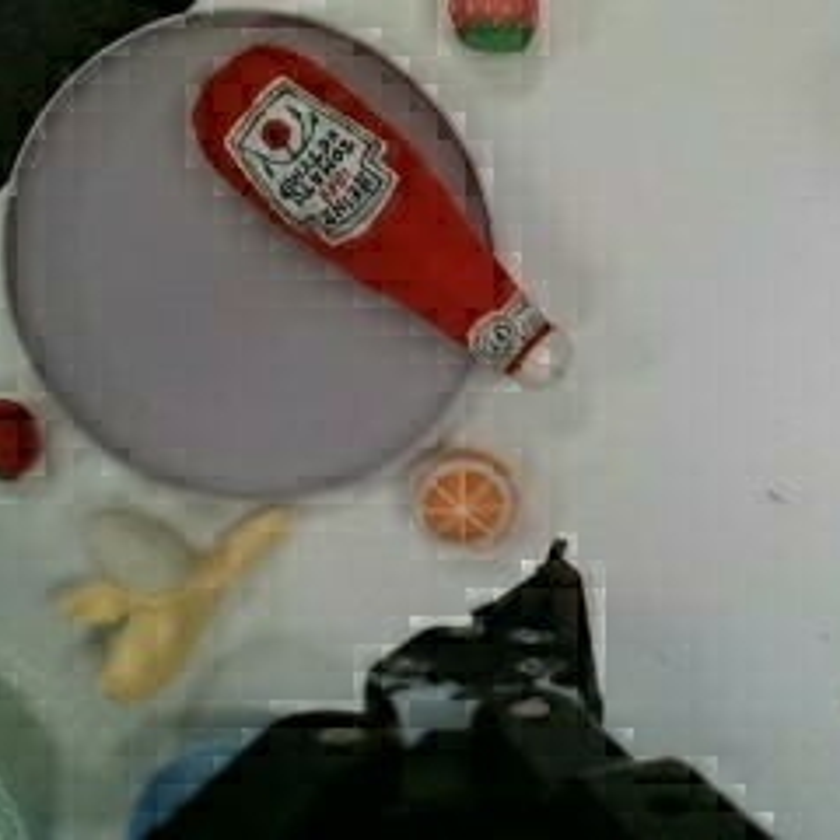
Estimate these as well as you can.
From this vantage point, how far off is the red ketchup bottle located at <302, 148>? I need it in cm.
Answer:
Roughly 49cm.
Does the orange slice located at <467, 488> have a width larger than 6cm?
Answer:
No.
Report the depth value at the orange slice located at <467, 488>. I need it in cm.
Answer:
Roughly 55cm.
